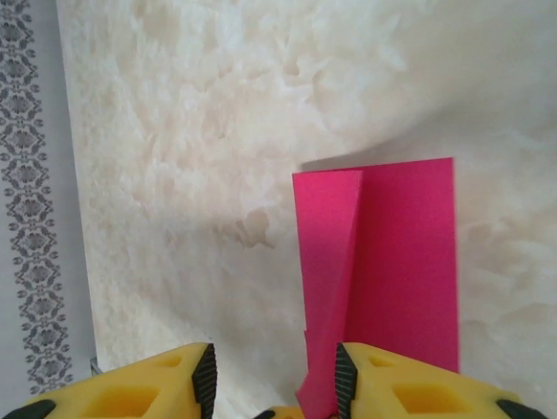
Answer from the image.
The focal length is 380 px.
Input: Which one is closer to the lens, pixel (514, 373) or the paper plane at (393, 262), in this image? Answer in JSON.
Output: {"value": "pixel (514, 373)"}
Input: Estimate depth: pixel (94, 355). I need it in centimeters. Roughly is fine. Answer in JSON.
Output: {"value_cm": 72}
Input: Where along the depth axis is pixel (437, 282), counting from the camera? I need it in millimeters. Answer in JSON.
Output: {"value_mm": 166}
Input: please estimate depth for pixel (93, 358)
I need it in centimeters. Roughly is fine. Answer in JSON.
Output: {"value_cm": 72}
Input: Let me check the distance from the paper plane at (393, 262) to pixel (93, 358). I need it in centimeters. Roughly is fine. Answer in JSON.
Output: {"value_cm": 73}
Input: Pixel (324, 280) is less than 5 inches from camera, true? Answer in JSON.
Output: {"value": false}
